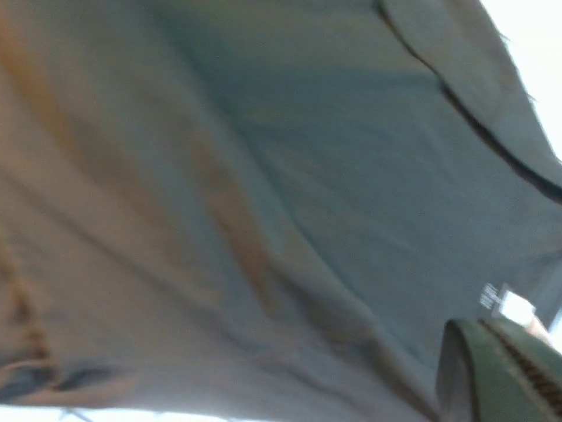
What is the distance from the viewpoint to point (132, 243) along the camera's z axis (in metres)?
0.349

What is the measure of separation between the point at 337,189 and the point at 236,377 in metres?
0.153

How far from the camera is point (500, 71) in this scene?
46.8 centimetres

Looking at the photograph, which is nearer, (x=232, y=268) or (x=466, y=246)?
(x=232, y=268)

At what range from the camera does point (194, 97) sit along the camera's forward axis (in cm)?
38.9

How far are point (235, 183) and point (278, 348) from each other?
118 millimetres

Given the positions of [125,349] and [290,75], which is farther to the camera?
[290,75]

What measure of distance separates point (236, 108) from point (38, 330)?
201mm

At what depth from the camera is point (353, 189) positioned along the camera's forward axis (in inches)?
15.80

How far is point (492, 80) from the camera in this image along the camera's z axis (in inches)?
18.23

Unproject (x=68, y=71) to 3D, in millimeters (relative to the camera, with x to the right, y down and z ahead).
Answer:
(-147, -96, 372)

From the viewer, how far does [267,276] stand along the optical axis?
36.5 centimetres

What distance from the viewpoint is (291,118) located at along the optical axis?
1.327 feet

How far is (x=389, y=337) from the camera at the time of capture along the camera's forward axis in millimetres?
375

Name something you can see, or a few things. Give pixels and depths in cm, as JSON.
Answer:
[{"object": "small white label", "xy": [509, 304], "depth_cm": 40.6}, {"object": "shirt", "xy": [252, 175], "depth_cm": 38.4}]

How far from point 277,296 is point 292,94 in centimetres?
15.6

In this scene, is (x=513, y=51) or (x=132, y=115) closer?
(x=132, y=115)

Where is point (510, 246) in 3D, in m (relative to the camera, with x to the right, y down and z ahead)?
(0.182, 0.028, 0.421)
